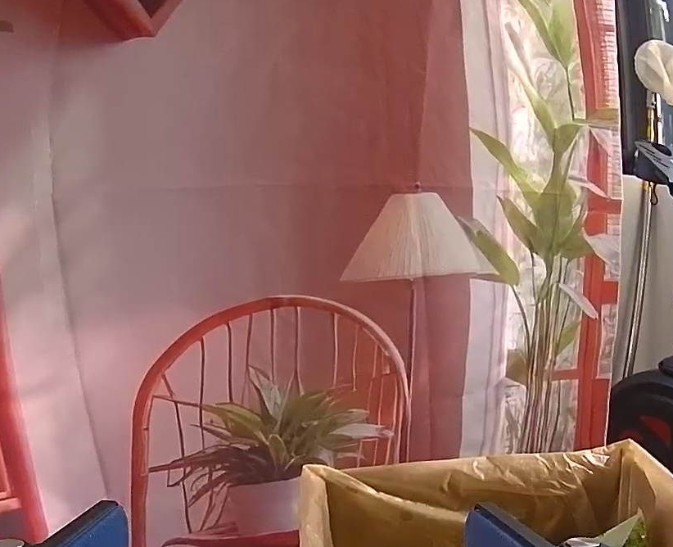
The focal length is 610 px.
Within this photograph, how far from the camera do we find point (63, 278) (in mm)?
636

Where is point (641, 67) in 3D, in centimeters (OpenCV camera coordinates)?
(85.8, -60.7, 151.4)

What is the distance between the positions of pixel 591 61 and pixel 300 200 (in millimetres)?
632

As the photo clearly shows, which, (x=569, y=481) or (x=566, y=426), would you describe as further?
(x=566, y=426)

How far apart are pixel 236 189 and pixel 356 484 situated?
38.7 cm

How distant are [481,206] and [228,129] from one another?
0.403 metres

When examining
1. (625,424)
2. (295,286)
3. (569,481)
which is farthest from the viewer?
(625,424)

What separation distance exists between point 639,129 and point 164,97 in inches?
57.18

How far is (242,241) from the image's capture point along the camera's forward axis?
73.6 centimetres

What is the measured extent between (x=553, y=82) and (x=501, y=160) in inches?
7.70

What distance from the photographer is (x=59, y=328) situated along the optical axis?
25.13 inches

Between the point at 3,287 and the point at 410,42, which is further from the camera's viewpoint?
the point at 410,42

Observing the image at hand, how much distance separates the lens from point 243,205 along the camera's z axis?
731 mm

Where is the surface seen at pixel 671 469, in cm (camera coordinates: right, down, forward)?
(78.6, 42.0, 121.3)

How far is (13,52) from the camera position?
580 mm

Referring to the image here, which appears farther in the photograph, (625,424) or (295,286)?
(625,424)

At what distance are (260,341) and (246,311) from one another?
44 millimetres

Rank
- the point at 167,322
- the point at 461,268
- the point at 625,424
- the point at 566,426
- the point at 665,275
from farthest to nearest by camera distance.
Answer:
1. the point at 665,275
2. the point at 625,424
3. the point at 566,426
4. the point at 461,268
5. the point at 167,322

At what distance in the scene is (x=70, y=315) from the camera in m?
0.645

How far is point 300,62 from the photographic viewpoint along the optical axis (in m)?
0.743

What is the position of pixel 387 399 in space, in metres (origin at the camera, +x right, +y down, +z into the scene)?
(0.075, 0.179, 0.868)

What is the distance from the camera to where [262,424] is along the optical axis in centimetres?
77.6

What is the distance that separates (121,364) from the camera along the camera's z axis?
68.0cm
